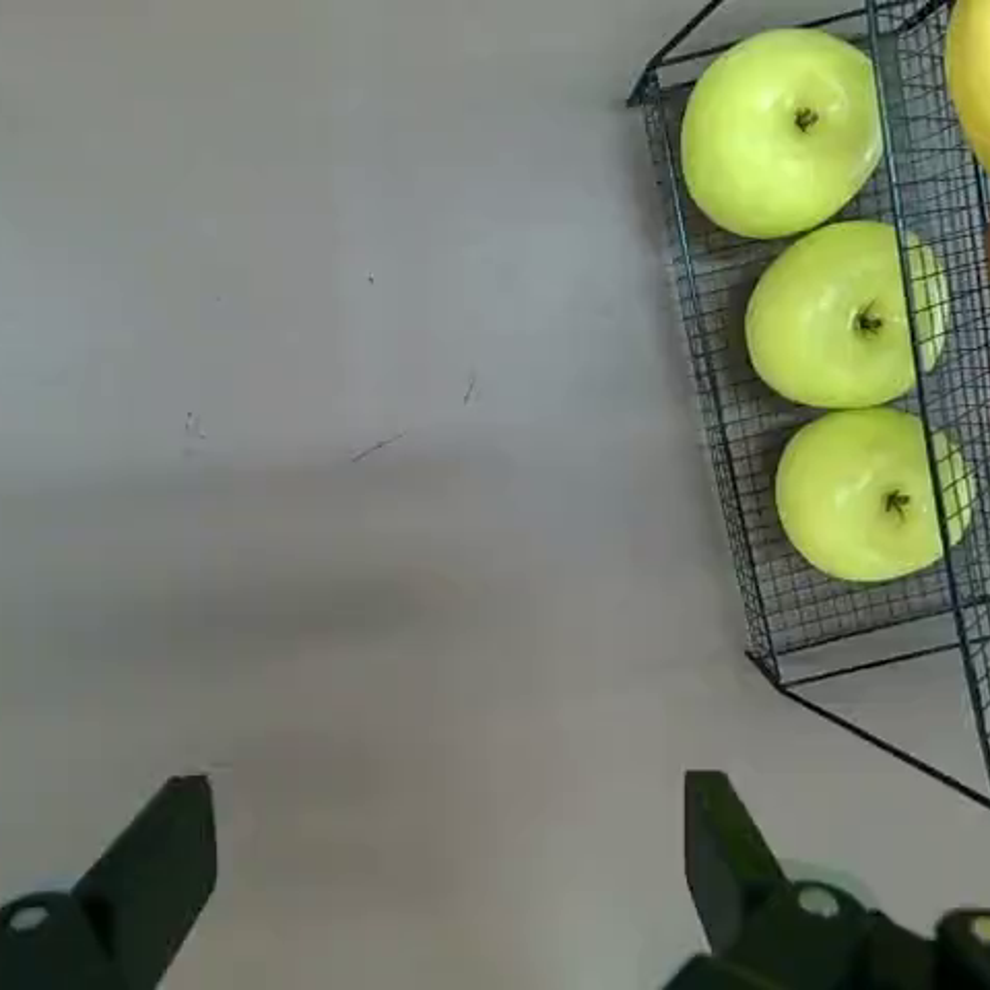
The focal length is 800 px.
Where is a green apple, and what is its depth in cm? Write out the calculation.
Pixel: (830, 339)
Edges: (747, 314), (945, 314)
Size in the image = 945 − 747 = 198 px
True size ≈ 10.7 cm
Distance from the camera = focal length × true size / size in the image = 800 × 10.7 / 198 = 43.2 cm
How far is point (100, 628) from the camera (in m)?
0.569
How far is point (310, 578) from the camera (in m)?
0.565
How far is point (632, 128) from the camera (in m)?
0.521
